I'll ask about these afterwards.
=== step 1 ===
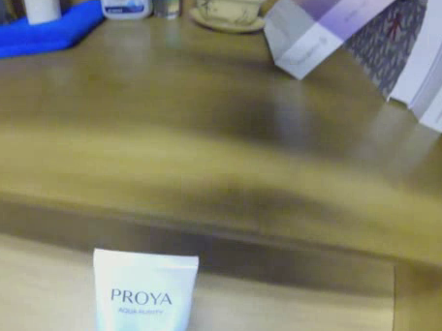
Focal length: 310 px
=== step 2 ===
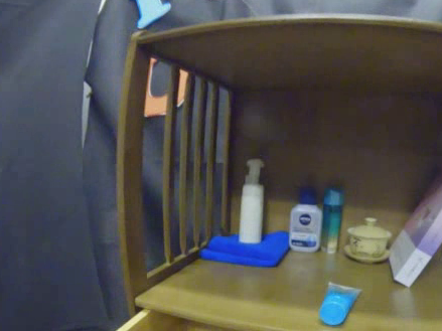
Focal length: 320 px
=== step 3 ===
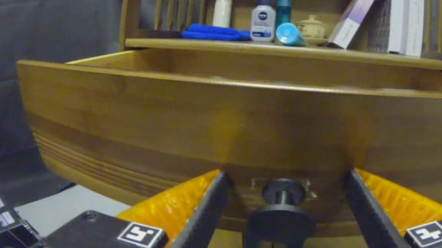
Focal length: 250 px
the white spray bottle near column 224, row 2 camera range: 0.558 m
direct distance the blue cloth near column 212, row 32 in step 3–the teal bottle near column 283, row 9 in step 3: 0.202 m
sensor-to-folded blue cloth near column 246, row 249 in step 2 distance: 0.528 m
